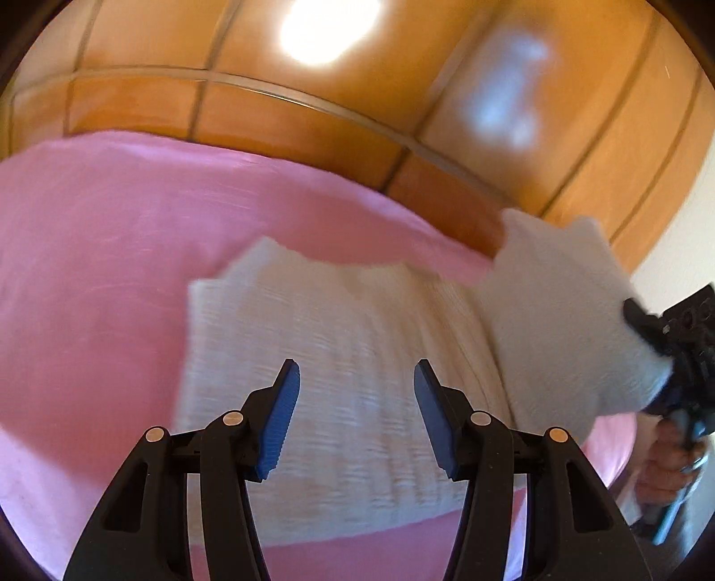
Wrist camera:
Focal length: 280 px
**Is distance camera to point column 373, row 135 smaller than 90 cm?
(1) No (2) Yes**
2

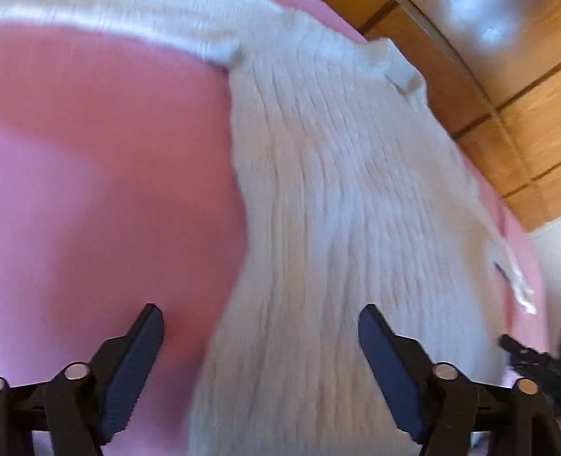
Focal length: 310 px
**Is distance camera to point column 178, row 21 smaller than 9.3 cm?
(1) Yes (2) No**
2

